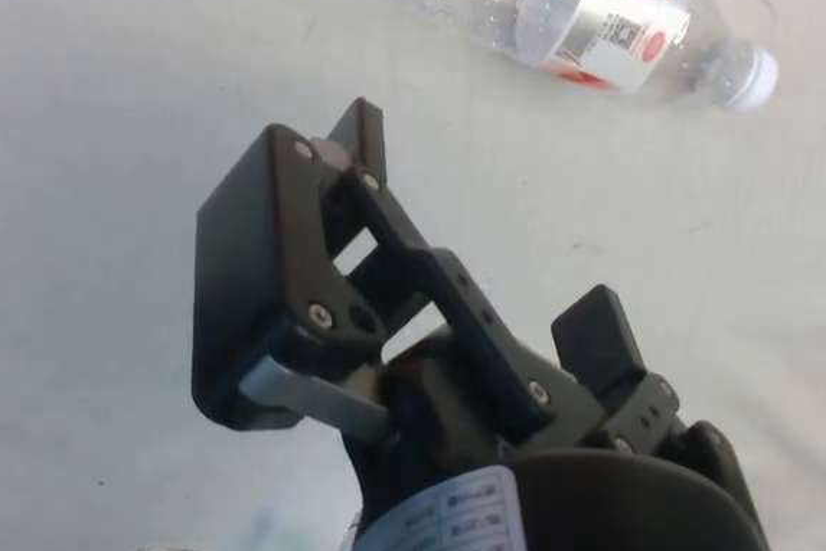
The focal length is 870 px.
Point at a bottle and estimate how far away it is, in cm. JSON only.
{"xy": [652, 41], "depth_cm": 39.0}
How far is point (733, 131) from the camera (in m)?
0.492
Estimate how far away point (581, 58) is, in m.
0.394
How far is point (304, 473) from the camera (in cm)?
67.0
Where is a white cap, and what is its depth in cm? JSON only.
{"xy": [761, 81], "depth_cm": 42.5}
